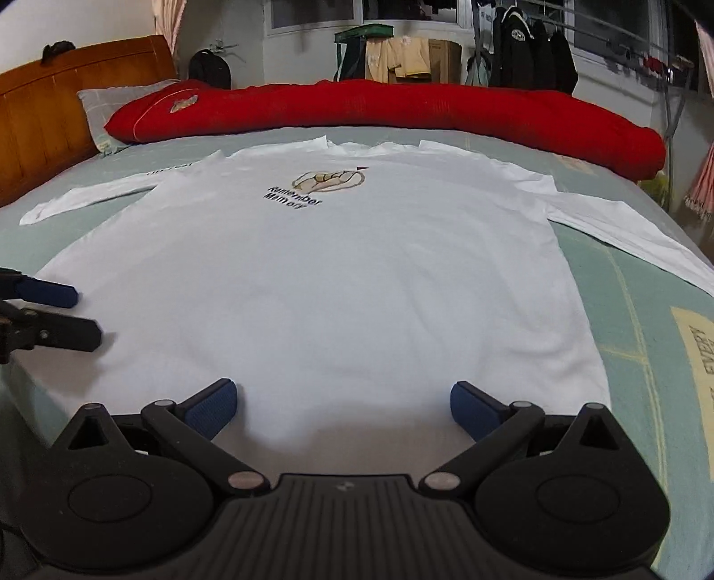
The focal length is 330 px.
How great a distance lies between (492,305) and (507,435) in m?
0.128

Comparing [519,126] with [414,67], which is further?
[414,67]

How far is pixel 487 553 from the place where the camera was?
0.037m

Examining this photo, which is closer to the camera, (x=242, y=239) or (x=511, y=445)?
(x=511, y=445)

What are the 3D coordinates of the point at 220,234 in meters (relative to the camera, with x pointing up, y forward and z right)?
(0.048, 0.264, -0.115)

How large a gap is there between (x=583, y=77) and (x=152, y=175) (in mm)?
2659

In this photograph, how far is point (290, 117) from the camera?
741mm

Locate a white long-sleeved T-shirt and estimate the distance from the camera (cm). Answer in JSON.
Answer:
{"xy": [339, 277], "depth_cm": 21.1}

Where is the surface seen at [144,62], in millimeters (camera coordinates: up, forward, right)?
(1164, 1126, -1039)

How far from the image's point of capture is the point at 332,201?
0.303 m

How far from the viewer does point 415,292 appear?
0.654ft

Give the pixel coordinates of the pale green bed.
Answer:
(643,322)

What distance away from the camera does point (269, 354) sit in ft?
0.532

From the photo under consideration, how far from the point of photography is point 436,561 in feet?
0.119

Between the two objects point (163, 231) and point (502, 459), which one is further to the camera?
point (163, 231)

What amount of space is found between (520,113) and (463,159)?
0.348 meters

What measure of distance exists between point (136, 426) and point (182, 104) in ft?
3.773

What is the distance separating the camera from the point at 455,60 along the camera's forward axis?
1546 mm

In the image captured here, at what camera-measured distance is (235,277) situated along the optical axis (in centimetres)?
21.3
